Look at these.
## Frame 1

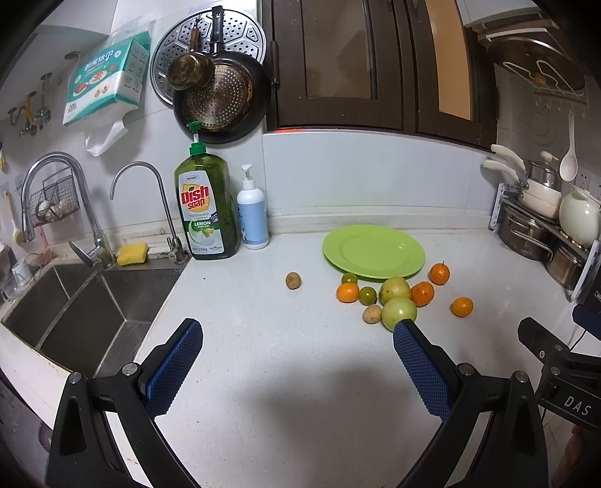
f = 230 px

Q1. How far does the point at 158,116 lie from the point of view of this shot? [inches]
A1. 16.5

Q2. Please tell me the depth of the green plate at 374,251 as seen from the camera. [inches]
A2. 18.9

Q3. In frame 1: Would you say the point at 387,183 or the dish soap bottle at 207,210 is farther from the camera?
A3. point at 387,183

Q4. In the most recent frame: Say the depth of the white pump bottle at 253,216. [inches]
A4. 18.7

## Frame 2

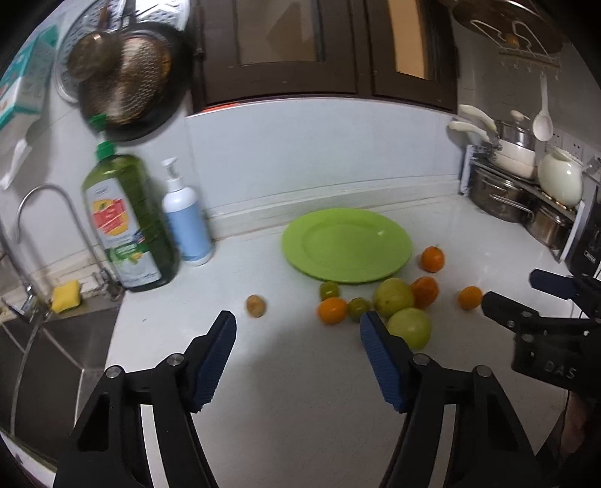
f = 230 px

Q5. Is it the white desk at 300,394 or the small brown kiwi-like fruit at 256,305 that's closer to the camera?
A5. white desk

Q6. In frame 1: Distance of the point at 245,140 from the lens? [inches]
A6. 18.7

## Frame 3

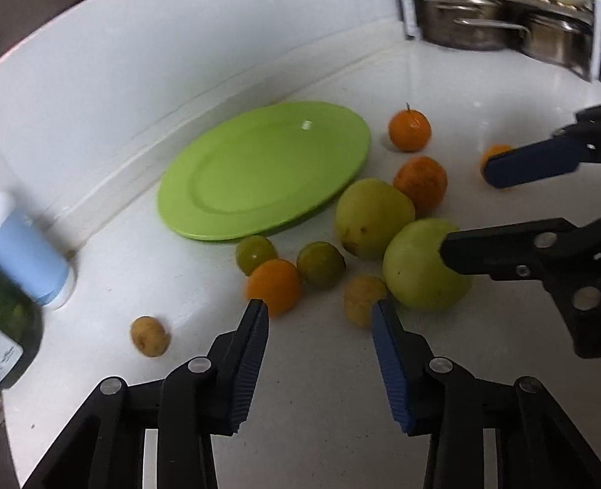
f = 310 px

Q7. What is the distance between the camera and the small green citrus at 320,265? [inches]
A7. 7.2

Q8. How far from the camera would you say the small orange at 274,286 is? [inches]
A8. 7.0

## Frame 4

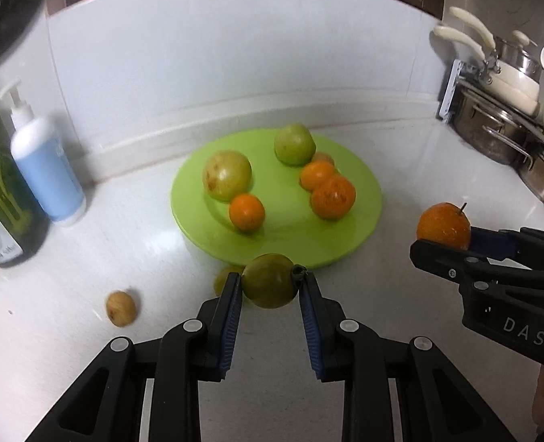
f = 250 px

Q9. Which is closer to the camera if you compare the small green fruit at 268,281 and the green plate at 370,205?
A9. small green fruit

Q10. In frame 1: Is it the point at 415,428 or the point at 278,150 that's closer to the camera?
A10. point at 415,428

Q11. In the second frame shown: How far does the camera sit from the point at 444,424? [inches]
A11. 5.7

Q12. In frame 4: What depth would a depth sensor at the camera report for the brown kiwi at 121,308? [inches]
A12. 6.0

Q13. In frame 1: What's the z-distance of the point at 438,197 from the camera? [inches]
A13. 21.8

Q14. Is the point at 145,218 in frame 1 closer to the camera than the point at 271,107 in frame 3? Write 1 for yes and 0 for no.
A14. 0

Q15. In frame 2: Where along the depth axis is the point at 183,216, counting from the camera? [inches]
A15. 12.6

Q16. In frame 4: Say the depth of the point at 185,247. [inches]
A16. 8.6

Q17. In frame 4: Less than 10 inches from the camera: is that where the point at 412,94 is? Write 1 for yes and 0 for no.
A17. 0

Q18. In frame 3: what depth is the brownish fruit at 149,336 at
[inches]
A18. 7.1

